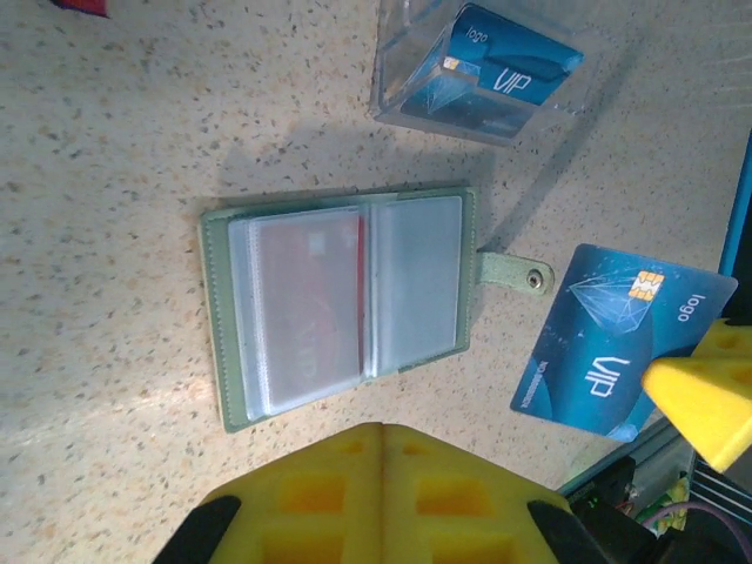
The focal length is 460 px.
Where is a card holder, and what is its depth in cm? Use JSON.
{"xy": [214, 319], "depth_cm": 19.4}
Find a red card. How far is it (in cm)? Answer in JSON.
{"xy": [315, 295], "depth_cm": 21.6}
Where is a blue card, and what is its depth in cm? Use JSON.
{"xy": [599, 346], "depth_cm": 17.6}
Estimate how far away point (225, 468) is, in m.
0.223
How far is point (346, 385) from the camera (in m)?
0.241
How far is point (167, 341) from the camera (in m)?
0.193
